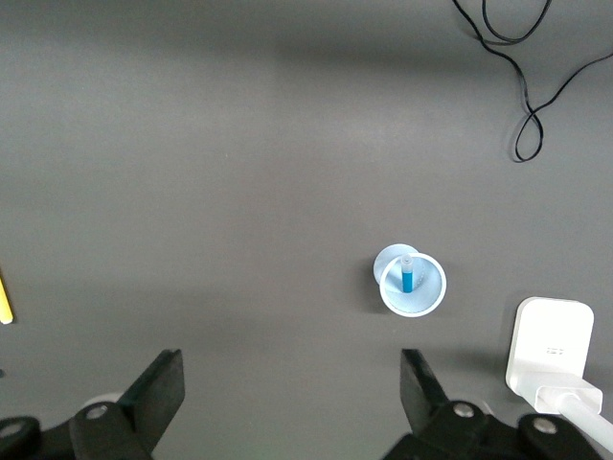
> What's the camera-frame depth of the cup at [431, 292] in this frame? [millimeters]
About 528 mm.
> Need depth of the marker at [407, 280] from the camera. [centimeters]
About 54.1 cm.
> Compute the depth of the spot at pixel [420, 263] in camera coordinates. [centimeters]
About 56.5 cm.
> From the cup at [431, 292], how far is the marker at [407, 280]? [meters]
About 0.037 m.
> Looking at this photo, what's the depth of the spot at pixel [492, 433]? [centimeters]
About 9.9 cm.
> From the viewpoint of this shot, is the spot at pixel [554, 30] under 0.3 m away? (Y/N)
N.
